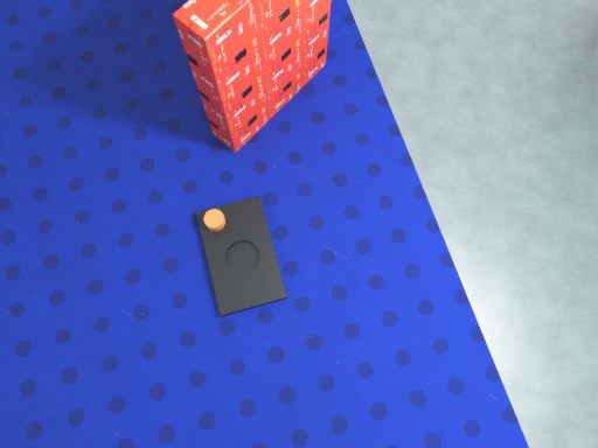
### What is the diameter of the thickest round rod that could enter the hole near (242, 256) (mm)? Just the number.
42

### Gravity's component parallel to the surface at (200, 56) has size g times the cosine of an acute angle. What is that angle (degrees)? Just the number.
0

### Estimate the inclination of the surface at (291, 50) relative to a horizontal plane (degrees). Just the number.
90

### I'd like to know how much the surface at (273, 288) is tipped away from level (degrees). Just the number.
0

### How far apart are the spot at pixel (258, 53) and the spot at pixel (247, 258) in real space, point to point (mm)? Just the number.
244

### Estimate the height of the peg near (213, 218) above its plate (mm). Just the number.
14

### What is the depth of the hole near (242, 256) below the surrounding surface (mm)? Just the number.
5

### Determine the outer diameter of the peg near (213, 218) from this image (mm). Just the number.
25

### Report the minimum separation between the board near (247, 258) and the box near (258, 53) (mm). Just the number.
71

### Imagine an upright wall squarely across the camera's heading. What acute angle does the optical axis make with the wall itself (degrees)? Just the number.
17

